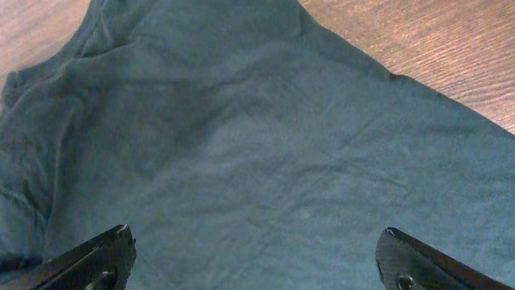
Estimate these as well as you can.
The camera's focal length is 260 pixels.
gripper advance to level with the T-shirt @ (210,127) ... 19.7 cm
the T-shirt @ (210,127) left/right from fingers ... 5.1 cm to the left
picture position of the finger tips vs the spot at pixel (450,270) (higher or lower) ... higher
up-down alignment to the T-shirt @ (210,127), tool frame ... 3.2 cm down
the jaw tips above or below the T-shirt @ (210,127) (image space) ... below
